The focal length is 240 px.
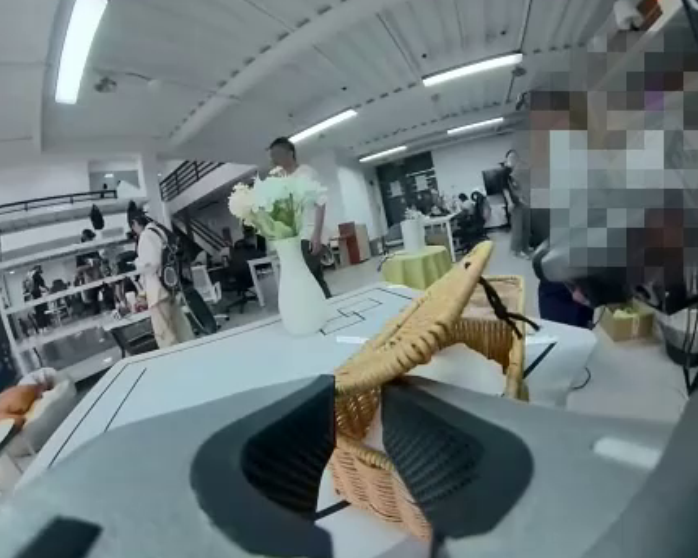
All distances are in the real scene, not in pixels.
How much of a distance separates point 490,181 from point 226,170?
18.824ft

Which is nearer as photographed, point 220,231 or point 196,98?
point 196,98

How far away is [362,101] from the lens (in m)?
3.325

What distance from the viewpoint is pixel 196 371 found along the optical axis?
1.380ft

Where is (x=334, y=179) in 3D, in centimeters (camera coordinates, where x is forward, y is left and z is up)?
(487.7, 32.0, 208.1)

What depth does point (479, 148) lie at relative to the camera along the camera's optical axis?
457.2 centimetres

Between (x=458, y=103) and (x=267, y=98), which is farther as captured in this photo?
(x=458, y=103)

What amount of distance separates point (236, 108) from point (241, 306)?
116.53 inches

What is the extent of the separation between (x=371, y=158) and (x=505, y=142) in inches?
121.01

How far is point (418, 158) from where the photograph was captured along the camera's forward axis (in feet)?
16.280

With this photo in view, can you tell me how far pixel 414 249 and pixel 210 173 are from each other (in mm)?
5012

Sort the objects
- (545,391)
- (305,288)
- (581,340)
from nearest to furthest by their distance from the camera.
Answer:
(545,391) < (581,340) < (305,288)

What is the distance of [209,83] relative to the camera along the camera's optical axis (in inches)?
80.42

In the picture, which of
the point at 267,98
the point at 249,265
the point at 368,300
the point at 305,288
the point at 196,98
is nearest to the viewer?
the point at 305,288

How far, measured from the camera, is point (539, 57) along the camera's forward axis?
6.841ft

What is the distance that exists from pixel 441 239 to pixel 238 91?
3707 mm

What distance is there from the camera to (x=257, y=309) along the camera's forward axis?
3.469 meters

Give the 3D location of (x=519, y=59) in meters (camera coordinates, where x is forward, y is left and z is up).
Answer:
(1.784, -1.955, 2.486)

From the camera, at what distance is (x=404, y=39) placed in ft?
6.358

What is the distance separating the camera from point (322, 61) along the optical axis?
2.169 meters

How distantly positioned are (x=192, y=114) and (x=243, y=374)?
3.662 m

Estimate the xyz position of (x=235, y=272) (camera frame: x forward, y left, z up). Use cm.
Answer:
(387.3, 188.4, 8.7)
